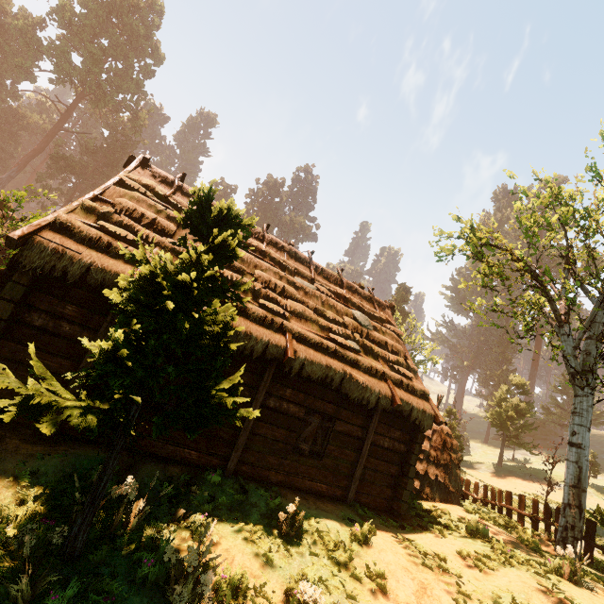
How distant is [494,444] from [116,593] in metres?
69.7

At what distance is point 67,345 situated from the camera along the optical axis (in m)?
6.47

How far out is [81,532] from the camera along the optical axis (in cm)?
453

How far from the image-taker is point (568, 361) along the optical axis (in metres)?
11.6

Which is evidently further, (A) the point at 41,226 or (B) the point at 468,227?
(B) the point at 468,227

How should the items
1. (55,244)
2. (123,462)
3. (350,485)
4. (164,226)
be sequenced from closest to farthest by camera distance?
1. (55,244)
2. (123,462)
3. (164,226)
4. (350,485)

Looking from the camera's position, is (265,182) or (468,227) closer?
(468,227)

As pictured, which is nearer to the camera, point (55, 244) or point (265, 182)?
point (55, 244)

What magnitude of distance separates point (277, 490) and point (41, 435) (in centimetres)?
568

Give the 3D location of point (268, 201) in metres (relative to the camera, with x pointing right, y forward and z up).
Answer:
(-7.90, 71.19, 23.69)

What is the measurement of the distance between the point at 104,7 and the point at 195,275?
6796 centimetres

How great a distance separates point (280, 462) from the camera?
838 cm

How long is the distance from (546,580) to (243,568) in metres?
6.66

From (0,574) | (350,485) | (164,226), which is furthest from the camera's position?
(350,485)

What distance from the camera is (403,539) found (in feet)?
26.0

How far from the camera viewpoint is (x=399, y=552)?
23.7 feet

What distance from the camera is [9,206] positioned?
19328 mm

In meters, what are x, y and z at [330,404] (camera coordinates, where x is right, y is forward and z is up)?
(0.87, 9.12, -3.09)

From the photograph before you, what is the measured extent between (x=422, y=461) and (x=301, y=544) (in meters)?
7.00

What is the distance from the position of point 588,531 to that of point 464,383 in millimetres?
62678

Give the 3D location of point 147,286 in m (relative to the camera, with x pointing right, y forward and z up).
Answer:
(-2.14, 4.18, 0.22)

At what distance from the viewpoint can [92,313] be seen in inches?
262

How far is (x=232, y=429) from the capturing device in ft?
25.8
